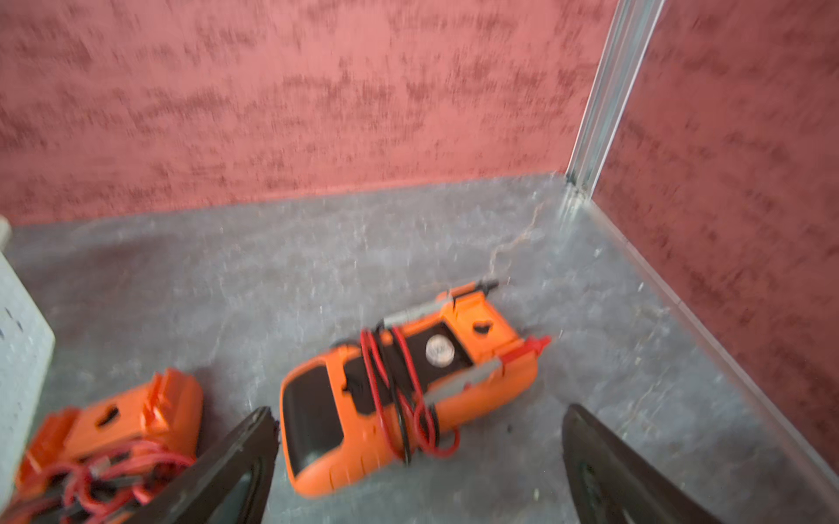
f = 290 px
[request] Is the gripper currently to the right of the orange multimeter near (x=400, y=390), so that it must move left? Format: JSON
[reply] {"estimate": true}
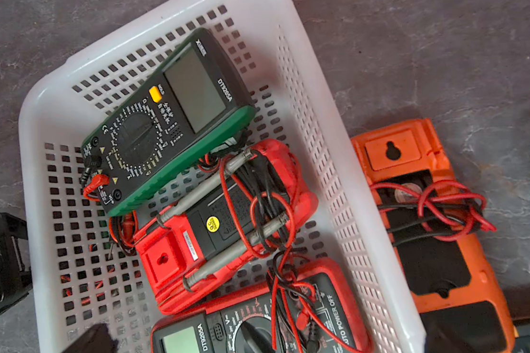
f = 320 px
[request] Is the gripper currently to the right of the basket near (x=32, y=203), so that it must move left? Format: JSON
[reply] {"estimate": true}
